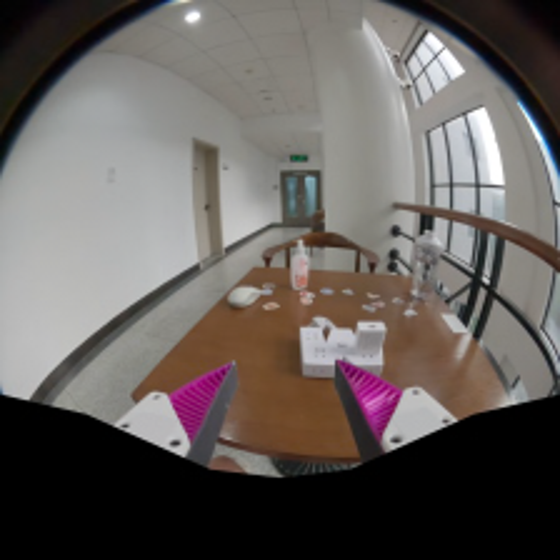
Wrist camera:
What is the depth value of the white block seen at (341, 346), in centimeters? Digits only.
36.0
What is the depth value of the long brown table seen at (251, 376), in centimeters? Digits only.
34.0
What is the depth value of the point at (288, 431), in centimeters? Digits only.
23.8
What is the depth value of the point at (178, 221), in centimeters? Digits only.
264.0
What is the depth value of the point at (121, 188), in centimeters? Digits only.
155.9
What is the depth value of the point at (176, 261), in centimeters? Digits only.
265.3
